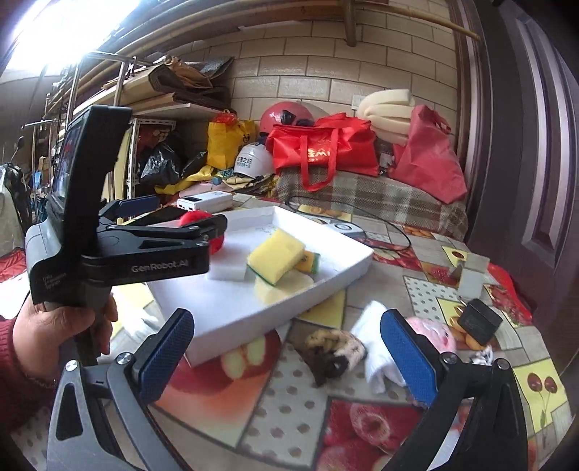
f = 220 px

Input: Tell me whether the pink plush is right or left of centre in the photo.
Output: right
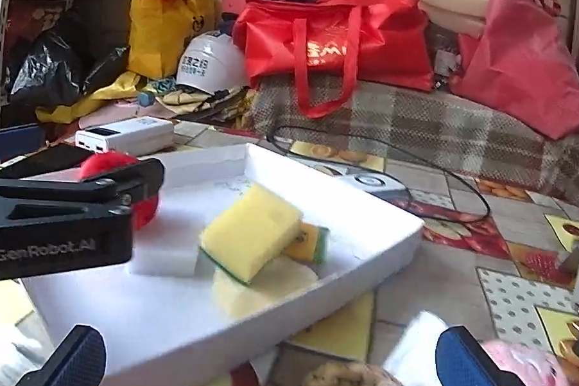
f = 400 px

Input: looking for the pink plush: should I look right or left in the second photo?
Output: right
